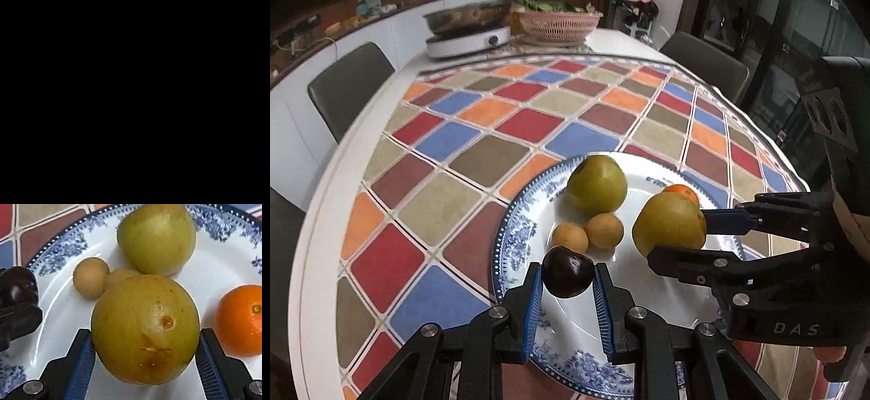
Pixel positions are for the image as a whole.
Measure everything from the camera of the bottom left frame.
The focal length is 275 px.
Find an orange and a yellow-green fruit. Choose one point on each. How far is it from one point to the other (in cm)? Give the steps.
Orange: at (251, 320), depth ≈ 12.9 cm
Yellow-green fruit: at (157, 236), depth ≈ 15.5 cm
Gap in the image plane ≈ 6.4 cm
Depth gap = 15.5 − 12.9 = 2.6 cm
Straight-line distance = √(gap in the image plane² + depth gap²) = √(6.4² + 2.6²) = 6.9 cm
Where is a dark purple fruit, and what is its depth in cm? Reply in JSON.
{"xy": [16, 291], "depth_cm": 13.9}
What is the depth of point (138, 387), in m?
0.15
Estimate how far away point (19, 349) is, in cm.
16.9
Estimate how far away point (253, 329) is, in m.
0.13
